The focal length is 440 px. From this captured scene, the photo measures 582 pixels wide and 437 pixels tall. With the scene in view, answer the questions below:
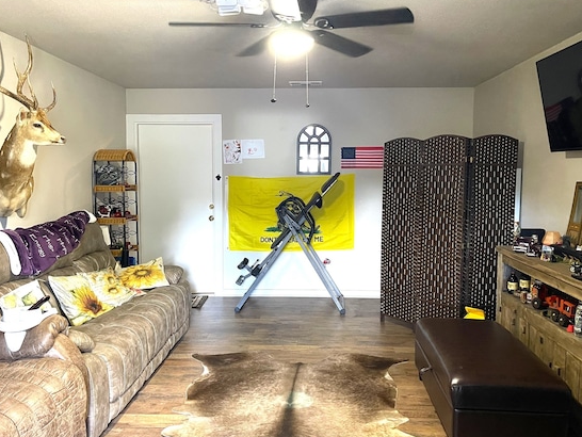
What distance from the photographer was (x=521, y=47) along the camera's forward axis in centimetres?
328

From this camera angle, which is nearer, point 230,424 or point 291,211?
point 230,424

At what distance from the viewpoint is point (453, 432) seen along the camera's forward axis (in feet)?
7.32

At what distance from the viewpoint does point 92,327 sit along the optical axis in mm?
2816

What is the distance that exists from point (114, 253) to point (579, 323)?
386 centimetres

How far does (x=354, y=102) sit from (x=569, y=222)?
262cm

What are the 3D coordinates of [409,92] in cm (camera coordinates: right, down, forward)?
(132, -141, 491)

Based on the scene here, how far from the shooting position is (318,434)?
7.97 ft

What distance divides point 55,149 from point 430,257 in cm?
340

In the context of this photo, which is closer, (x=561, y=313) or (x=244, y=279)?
(x=561, y=313)

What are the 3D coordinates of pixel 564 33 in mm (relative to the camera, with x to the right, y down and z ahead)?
(1837, -1243, 2960)

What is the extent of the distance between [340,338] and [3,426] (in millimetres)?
2707

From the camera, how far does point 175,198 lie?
5142mm

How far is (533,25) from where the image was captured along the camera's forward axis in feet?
9.15

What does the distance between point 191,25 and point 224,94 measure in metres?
2.73

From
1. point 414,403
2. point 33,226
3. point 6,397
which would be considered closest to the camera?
point 6,397

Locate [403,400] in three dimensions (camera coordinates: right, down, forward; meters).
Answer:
(0.72, 1.16, 2.84)

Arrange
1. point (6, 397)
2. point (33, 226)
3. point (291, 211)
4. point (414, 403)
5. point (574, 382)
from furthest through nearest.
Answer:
1. point (291, 211)
2. point (33, 226)
3. point (414, 403)
4. point (574, 382)
5. point (6, 397)

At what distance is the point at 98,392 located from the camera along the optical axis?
7.69ft

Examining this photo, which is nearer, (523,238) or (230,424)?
(230,424)

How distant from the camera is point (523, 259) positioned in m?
2.85

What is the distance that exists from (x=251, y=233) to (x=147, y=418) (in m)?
2.69

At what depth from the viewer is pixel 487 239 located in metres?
3.85
